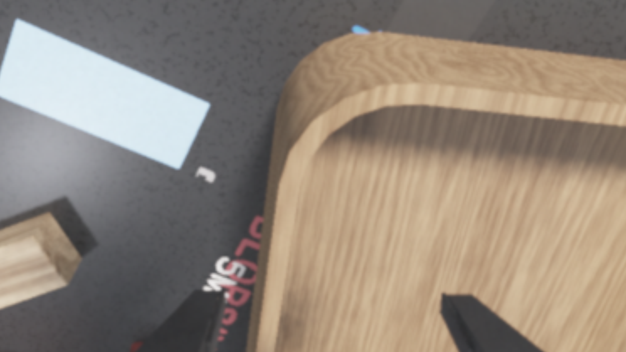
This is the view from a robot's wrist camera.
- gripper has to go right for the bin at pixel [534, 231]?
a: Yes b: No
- a
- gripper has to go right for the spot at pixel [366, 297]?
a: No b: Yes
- b
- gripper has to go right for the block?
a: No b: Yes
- a
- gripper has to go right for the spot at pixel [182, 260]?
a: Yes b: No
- b
